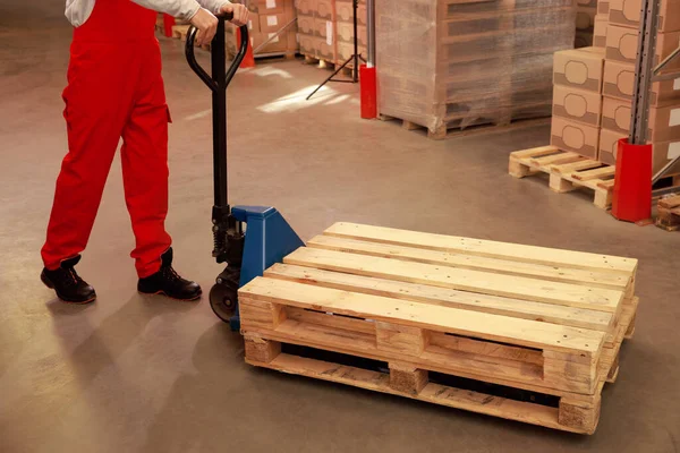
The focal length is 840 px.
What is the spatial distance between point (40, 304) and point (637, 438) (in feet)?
9.34

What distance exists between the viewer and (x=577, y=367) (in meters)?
2.72

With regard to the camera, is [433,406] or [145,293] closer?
[433,406]

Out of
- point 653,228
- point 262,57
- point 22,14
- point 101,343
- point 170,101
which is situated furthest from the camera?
point 22,14

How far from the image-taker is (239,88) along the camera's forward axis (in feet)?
31.1

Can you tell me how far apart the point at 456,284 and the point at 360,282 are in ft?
1.23

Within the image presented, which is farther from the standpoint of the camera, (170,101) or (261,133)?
(170,101)

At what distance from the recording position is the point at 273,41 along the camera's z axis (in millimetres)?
11164

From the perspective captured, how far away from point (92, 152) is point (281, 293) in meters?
1.18

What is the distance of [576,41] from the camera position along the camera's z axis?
7.82 m

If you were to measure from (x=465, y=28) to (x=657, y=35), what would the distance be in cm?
209

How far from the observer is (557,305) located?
10.1 ft

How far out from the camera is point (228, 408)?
3160 mm

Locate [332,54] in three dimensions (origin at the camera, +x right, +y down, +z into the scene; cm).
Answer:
(-9, -209, 1020)

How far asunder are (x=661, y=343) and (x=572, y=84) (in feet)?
8.44

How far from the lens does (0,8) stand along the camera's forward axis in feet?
62.3

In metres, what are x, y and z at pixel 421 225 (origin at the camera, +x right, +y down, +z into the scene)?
(0.49, 0.00, 5.04)

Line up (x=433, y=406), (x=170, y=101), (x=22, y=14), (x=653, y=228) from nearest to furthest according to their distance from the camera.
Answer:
(x=433, y=406) → (x=653, y=228) → (x=170, y=101) → (x=22, y=14)

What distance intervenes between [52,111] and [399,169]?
423 centimetres

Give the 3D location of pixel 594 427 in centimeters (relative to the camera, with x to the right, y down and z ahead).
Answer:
(85, 67, 280)

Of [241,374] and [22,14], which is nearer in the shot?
[241,374]

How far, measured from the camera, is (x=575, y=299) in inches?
121

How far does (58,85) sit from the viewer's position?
33.0 ft
